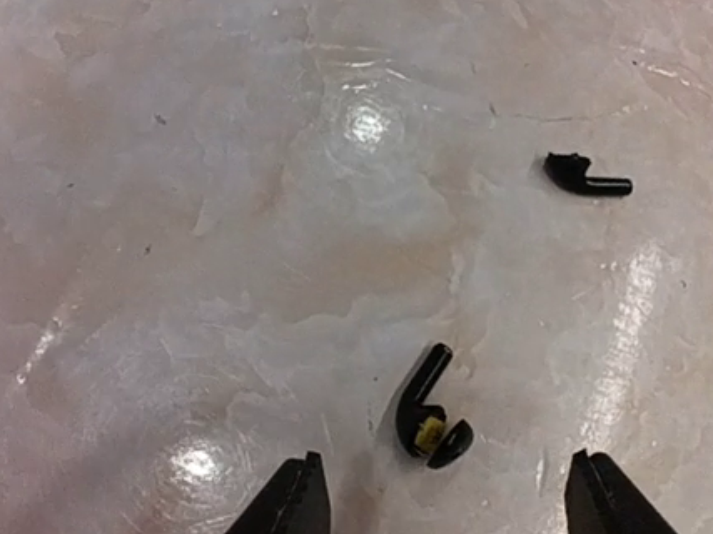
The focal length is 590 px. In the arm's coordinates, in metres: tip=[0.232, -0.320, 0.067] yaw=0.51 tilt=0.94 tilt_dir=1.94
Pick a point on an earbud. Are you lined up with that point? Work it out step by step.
Earbud: pixel (424, 433)
Where the gripper would land if lowered vertically: (405, 479)
Offset right in the picture: about 0.005 m
Offset up in the picture: about 0.013 m
Picture right, in the arm's axes = (cos(yaw), sin(yaw)) = (cos(0.51), sin(0.51)) = (0.873, 0.488)
Picture up, in the arm's axes = (-sin(yaw), cos(yaw)) = (-0.488, 0.873)
Move = offset right * picture right + offset up * picture up = 0.005 * (0.873, 0.488) + 0.013 * (-0.488, 0.873) = (-0.002, 0.014) m
Target = tip + move = (0.232, -0.320) + (-0.002, 0.014) = (0.230, -0.306) m
Length of the move = sqrt((-0.002)^2 + 0.014^2) = 0.014 m
Lined up (within 0.02 m)? 0.014 < 0.02, so yes
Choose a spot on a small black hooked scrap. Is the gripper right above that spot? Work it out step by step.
Small black hooked scrap: pixel (565, 169)
Where the gripper would land if lowered vertically: (405, 479)
Offset right in the picture: about 0.053 m
Offset up in the picture: about 0.097 m
Picture right, in the arm's axes = (cos(yaw), sin(yaw)) = (cos(0.51), sin(0.51)) = (0.873, 0.488)
Picture up, in the arm's axes = (-sin(yaw), cos(yaw)) = (-0.488, 0.873)
Move = offset right * picture right + offset up * picture up = 0.053 * (0.873, 0.488) + 0.097 * (-0.488, 0.873) = (-0.001, 0.111) m
Target = tip + move = (0.232, -0.320) + (-0.001, 0.111) = (0.231, -0.209) m
Length of the move = sqrt((-0.001)^2 + 0.111^2) = 0.111 m
Lined up (within 0.02 m)? 0.111 >= 0.02, so no
